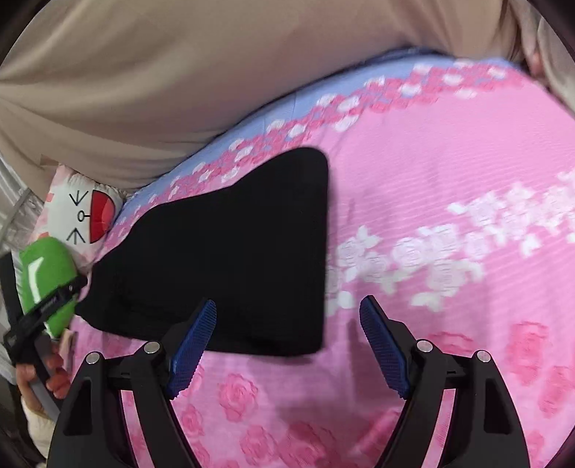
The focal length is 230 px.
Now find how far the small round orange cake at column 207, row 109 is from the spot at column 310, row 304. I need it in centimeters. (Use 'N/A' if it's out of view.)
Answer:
N/A
